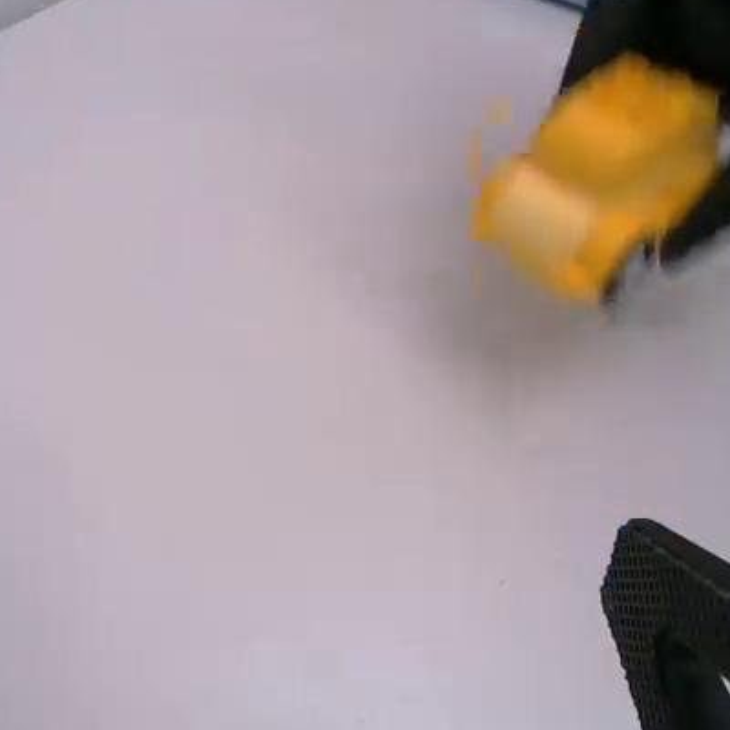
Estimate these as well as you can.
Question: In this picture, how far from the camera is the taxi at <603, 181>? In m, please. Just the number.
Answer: 0.226

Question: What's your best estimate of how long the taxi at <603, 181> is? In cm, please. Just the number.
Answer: 9.0

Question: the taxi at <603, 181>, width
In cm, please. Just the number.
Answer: 5.6

